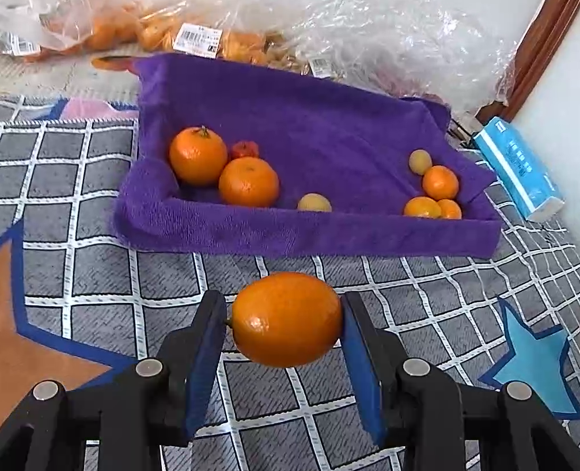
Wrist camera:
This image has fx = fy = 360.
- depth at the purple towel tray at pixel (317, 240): 9.4 inches
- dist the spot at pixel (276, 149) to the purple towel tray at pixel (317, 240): 4.5 inches
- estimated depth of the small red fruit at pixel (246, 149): 10.5 inches
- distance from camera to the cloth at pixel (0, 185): 7.5 inches
